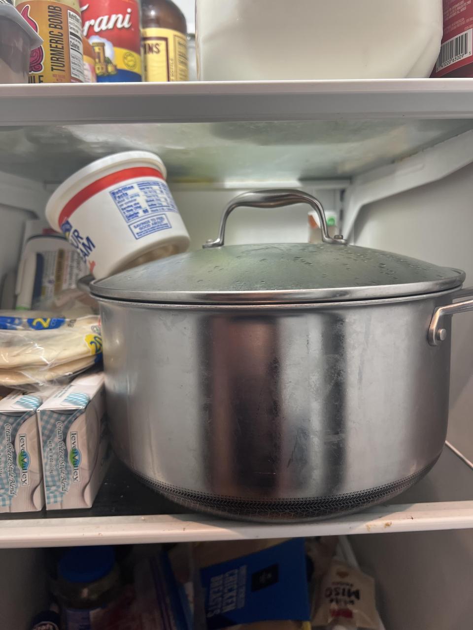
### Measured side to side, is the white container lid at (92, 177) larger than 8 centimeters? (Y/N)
Y

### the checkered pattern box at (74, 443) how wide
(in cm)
I'd put it at 5.0 centimeters.

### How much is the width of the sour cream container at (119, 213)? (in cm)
Something like 11.5 centimeters.

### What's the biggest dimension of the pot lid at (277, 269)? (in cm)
Best guess, 24.7 centimeters.

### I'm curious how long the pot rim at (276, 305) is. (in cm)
Around 22.3 centimeters long.

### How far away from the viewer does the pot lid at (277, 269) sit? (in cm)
Somewhere near 34.8 centimeters.

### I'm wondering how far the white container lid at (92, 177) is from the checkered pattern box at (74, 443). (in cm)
Estimated: 24.1 centimeters.

